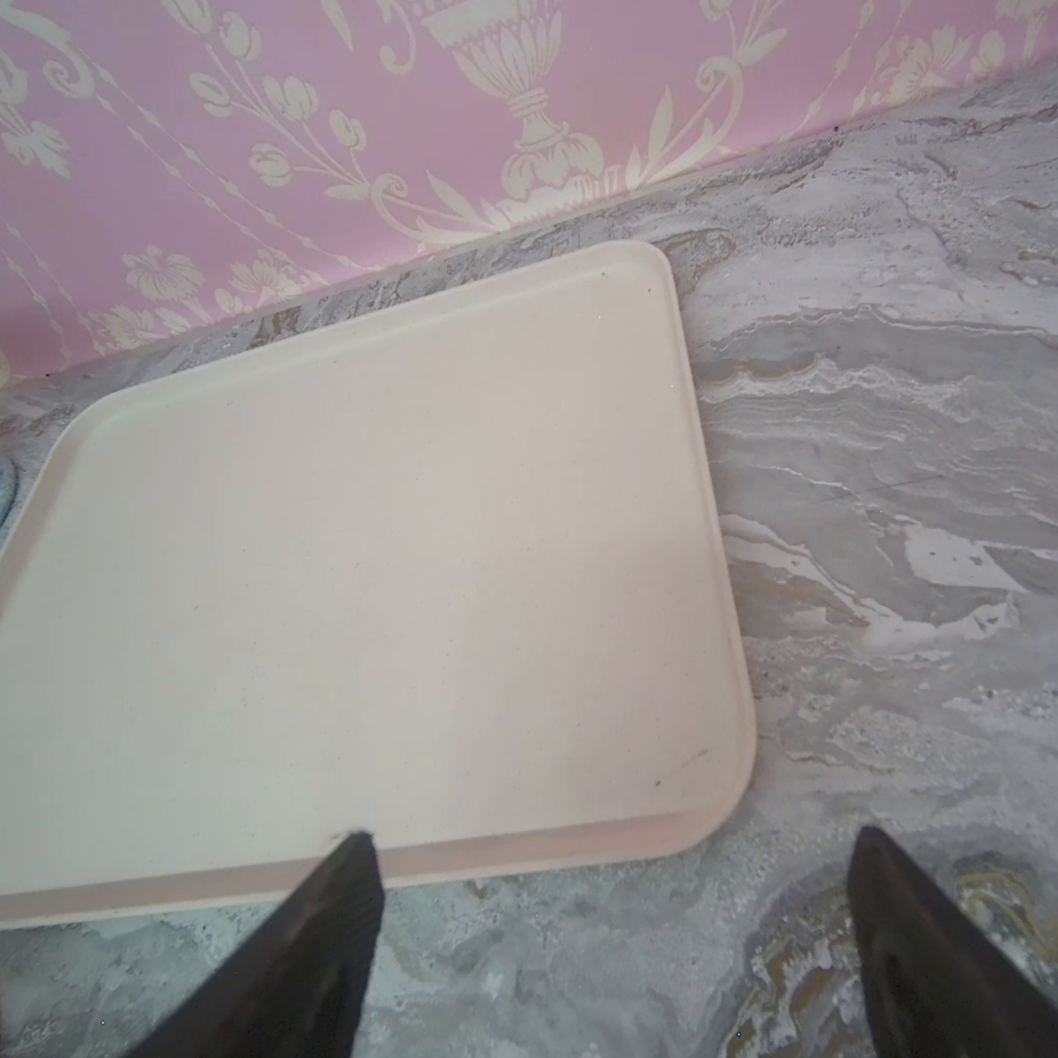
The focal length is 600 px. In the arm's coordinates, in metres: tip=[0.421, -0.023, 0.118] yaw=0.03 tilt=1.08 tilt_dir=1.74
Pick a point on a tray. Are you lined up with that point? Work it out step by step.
Tray: at (357, 591)
Spot straight below the gripper: (693, 903)
Gap right in the picture ≈ -0.137 m
Gap up in the picture ≈ 0.112 m
Picture right, in the arm's axes = (cos(yaw), sin(yaw)) = (cos(0.03), sin(0.03)) = (1.000, 0.030)
Picture up, in the arm's axes = (-sin(yaw), cos(yaw)) = (-0.030, 1.000)
Move = gap right × picture right + gap up × picture up = -0.137 × (1.000, 0.030) + 0.112 × (-0.030, 1.000) = (-0.140, 0.108) m
New position = tip + move = (0.421, -0.023) + (-0.140, 0.108) = (0.281, 0.085) m
Length of the move = √((-0.140)² + 0.108²) = 0.177 m
Lined up (within 0.02 m)? 0.177 ≥ 0.02, so no
